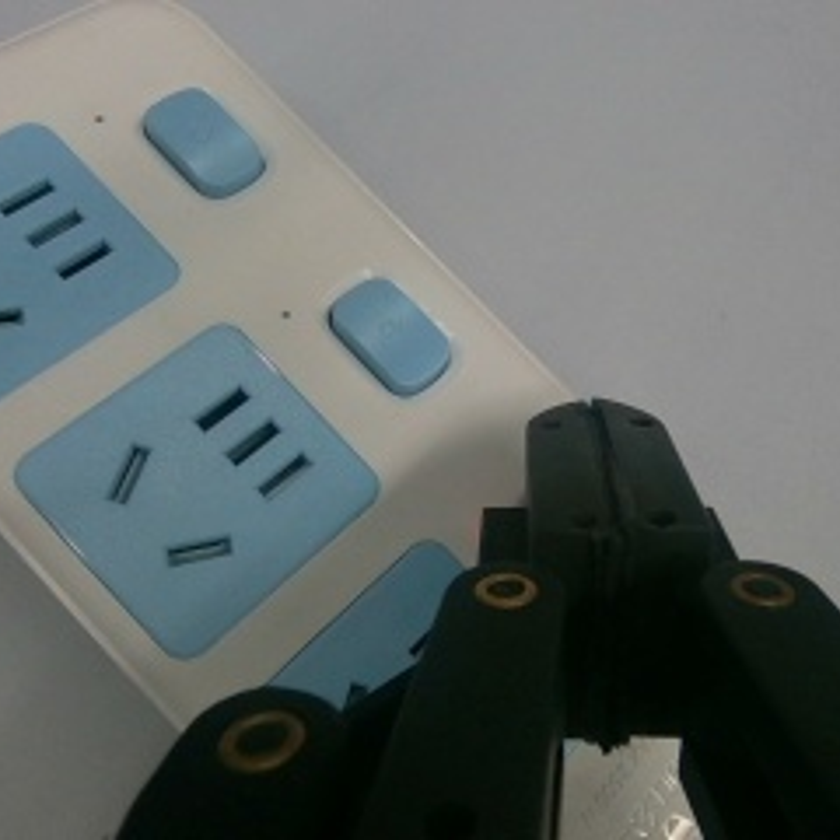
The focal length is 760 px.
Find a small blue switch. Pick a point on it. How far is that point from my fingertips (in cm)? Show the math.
Where the fingertips would meet: pixel (583, 470), depth ≈ 11.4 cm
Small blue switch: pixel (190, 127), depth ≈ 11.5 cm
Forward = object depth − fingertip depth = 11.5 − 11.4 = 0.1 cm
Right of the fingertips ≈ -5.9 cm
Down from the fingertips ≈ -5.2 cm
Straight-line distance = √(forward² + right² + down²) = √(0.1² + (-5.9)² + (-5.2)²) = 7.9 cm
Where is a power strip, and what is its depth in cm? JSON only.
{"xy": [222, 397], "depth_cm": 10.4}
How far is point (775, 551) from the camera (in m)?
0.15
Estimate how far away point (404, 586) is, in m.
0.10
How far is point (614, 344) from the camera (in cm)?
15.7
